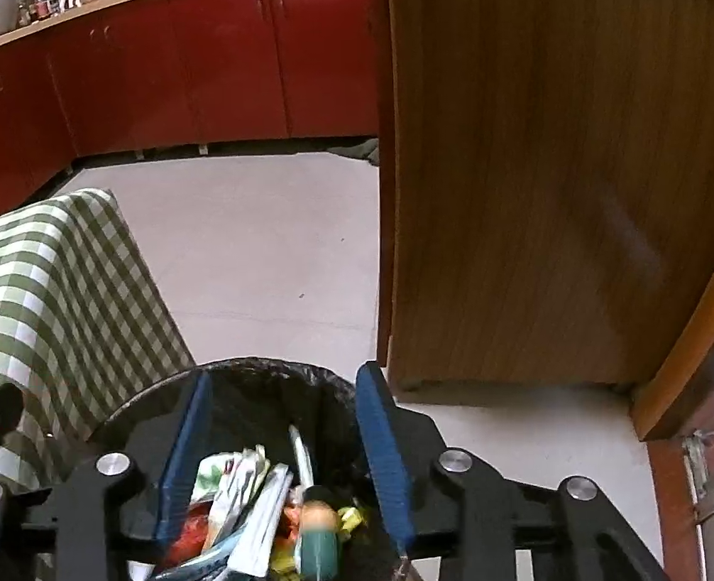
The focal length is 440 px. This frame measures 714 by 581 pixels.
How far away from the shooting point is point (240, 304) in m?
1.044

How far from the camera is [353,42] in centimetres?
136.2

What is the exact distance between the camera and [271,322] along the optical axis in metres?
0.994

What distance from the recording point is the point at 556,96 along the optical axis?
1.382 ft

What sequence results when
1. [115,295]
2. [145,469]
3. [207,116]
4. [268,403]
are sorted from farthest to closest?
1. [207,116]
2. [115,295]
3. [268,403]
4. [145,469]

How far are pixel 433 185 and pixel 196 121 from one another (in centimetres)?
140.8

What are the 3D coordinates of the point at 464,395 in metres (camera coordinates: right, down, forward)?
(0.217, 0.207, 0.832)

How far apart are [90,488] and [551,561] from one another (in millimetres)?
89

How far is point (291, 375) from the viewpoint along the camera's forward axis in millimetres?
298

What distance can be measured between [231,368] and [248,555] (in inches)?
5.32

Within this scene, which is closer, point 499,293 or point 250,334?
point 499,293

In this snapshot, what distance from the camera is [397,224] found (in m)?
0.564

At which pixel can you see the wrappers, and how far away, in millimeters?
(247, 498), 266 millimeters

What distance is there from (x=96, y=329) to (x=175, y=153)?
1694 mm

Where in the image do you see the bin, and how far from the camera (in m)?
[261, 368], 0.303 m

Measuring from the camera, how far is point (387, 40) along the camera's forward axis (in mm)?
427

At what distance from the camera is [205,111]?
1.556 m

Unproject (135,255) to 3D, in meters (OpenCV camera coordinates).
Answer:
(-0.233, -0.036, 0.418)

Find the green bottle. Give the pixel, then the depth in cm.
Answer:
(319,541), 23.7 cm

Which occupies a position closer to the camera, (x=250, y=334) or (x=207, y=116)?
(x=250, y=334)
